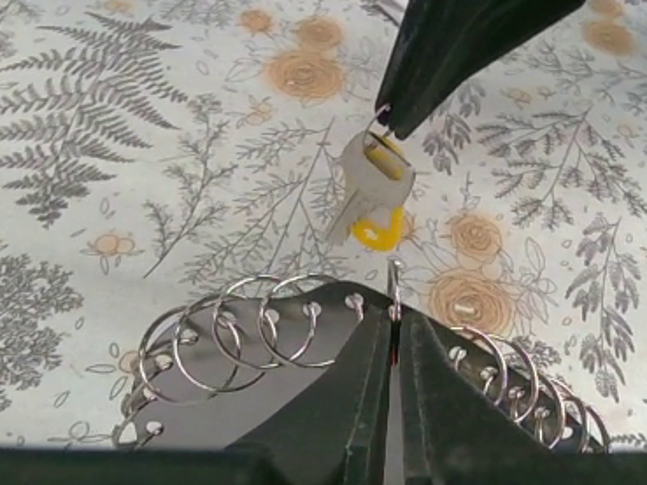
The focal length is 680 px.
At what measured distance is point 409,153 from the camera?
0.363 meters

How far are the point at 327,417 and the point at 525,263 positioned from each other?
0.254 meters

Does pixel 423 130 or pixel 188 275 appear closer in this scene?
pixel 188 275

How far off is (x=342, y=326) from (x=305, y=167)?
9.4 cm

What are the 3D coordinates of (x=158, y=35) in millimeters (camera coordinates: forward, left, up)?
(403, 93, 118)

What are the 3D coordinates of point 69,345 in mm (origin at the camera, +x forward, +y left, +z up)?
(281, 99, -41)

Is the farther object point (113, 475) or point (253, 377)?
point (253, 377)

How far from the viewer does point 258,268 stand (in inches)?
12.23

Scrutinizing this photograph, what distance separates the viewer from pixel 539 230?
33.7cm

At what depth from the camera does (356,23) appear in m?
0.429

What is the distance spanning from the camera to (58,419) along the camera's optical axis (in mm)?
262

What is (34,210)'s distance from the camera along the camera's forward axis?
32.0 cm

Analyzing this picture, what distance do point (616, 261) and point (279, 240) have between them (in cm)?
16.7

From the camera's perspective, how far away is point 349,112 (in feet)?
1.241

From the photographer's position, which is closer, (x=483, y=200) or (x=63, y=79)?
(x=483, y=200)

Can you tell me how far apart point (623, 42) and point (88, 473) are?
48.9 centimetres

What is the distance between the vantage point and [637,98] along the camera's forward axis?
16.21 inches
